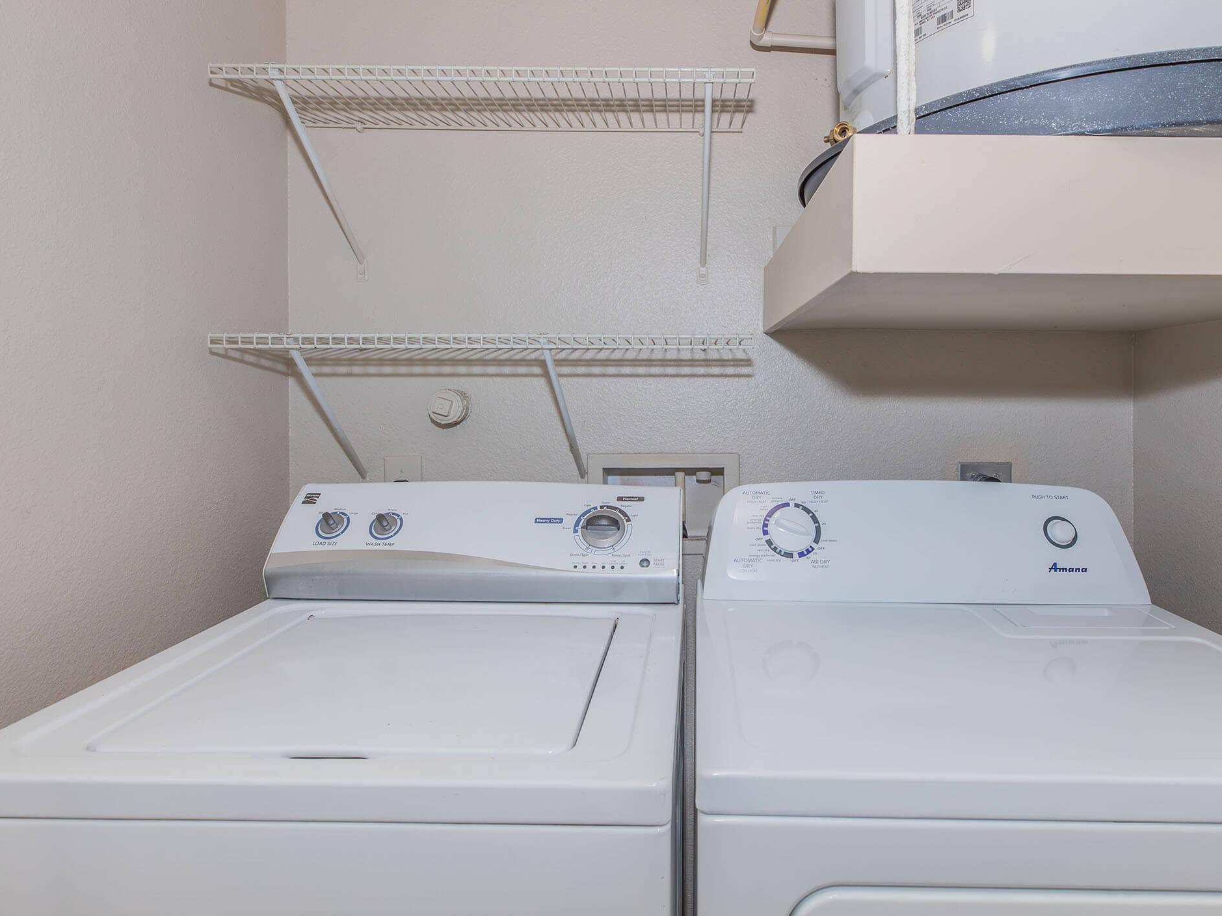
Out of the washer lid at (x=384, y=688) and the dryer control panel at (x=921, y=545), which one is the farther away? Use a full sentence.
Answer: From the camera's viewpoint, the farther of the washer lid at (x=384, y=688) and the dryer control panel at (x=921, y=545) is the dryer control panel.
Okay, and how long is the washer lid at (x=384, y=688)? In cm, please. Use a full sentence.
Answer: The maximum extent of the washer lid at (x=384, y=688) is roughly 52.0 cm.
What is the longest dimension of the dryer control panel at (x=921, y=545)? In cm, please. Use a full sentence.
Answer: In real life, the dryer control panel at (x=921, y=545) is about 57.1 cm long.
